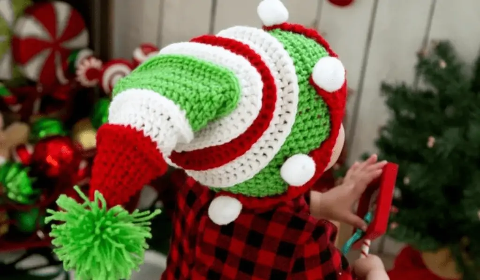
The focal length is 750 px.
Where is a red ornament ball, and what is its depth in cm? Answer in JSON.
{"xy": [55, 157], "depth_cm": 115.9}
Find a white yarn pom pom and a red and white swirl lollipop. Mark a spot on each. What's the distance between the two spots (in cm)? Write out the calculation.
White yarn pom pom: pixel (328, 74), depth ≈ 77.8 cm
Red and white swirl lollipop: pixel (114, 73), depth ≈ 126.8 cm
Difference in the image plane ≈ 30.7 cm
Depth difference = 126.8 - 77.8 = 49.0 cm
Distance = √(difference in the image plane² + depth difference²) = √(30.7² + 49.0²) = 57.8 cm
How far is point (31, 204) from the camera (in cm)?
117.1
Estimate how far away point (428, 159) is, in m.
1.121
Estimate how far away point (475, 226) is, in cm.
109.6
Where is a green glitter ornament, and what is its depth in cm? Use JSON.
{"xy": [46, 128], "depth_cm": 120.6}
